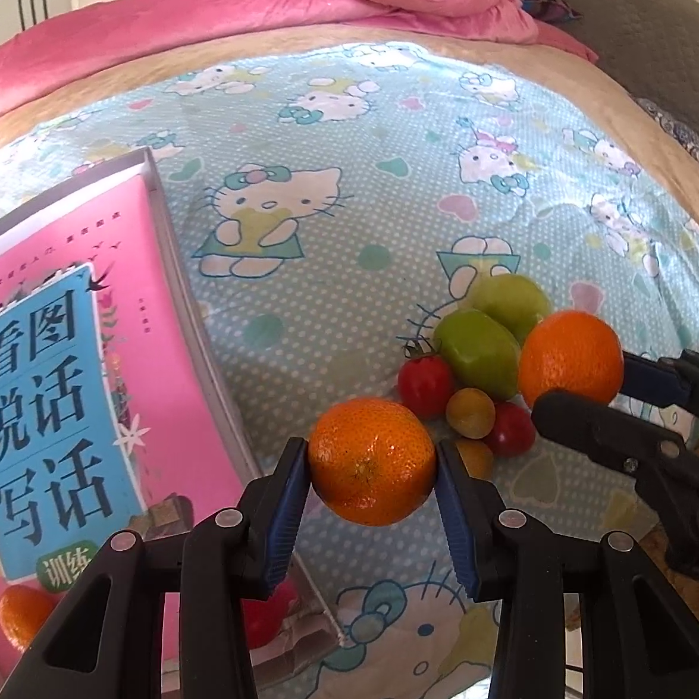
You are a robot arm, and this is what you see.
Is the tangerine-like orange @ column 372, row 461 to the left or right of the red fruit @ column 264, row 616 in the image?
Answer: right
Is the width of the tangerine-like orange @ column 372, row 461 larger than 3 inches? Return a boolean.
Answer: false
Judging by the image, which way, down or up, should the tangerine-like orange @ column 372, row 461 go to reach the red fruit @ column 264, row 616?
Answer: down
